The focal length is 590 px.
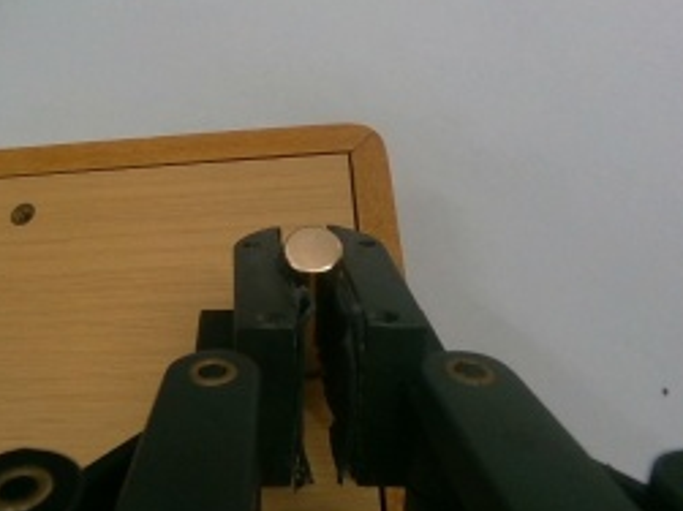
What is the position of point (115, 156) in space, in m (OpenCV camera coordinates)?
(-0.071, -0.031, 0.177)

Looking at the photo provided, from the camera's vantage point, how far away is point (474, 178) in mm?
190

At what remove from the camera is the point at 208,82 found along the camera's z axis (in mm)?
206

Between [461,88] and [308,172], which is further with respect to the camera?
[461,88]

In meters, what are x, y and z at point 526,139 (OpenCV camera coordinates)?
(0.058, -0.037, 0.200)

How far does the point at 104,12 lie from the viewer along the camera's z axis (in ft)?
0.742

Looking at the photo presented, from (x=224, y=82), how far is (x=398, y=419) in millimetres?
159

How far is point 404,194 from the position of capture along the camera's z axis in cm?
18.4

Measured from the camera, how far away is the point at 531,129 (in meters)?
0.202

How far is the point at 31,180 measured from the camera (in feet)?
0.566

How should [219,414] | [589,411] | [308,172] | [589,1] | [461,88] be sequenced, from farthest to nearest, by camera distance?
[589,1] > [461,88] > [308,172] > [589,411] > [219,414]

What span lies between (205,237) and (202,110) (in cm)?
6.0

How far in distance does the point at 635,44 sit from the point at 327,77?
0.112 metres

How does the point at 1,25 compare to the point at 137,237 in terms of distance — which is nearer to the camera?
the point at 137,237

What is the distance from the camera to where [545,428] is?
6.7 cm

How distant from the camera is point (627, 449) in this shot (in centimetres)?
14.9

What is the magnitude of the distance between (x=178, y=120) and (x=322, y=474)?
132mm

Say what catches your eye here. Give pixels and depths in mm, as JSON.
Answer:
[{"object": "small round metal knob", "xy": [311, 248], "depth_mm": 95}]
